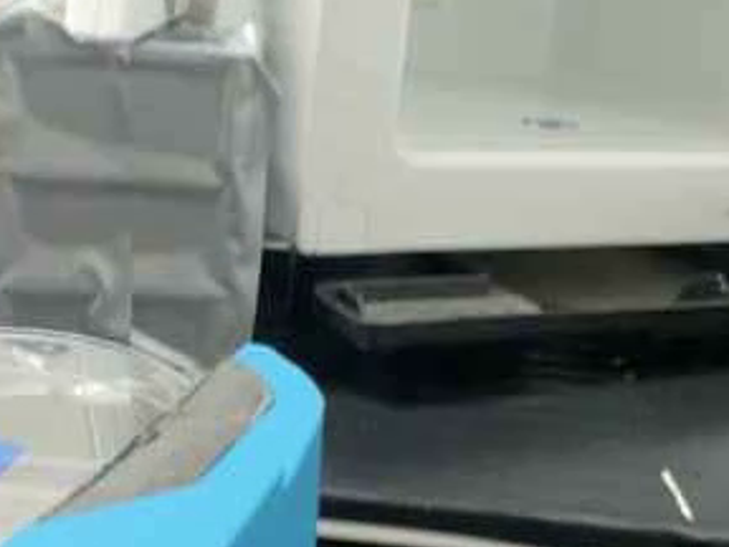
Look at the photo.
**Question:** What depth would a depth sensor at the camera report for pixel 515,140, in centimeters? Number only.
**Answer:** 43.9

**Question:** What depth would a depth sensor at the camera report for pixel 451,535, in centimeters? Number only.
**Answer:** 30.0

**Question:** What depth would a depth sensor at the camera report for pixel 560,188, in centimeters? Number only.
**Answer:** 42.0

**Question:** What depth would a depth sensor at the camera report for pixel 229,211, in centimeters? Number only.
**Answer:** 34.0

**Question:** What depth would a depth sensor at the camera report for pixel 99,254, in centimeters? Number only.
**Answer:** 33.7

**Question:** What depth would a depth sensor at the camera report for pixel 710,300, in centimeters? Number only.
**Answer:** 42.8

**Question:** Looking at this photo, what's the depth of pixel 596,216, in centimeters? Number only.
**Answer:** 43.2

